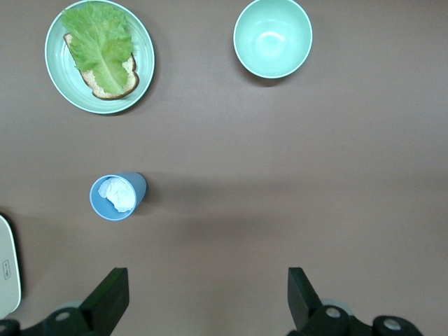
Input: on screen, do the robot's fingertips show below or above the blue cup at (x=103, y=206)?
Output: Below.
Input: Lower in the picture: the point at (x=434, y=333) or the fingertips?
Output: The point at (x=434, y=333).
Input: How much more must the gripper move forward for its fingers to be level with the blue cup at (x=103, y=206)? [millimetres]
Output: Roughly 316 millimetres.
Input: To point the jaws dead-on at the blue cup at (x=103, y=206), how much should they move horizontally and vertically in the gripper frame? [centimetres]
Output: 21.0 centimetres to the left, 3.0 centimetres down.
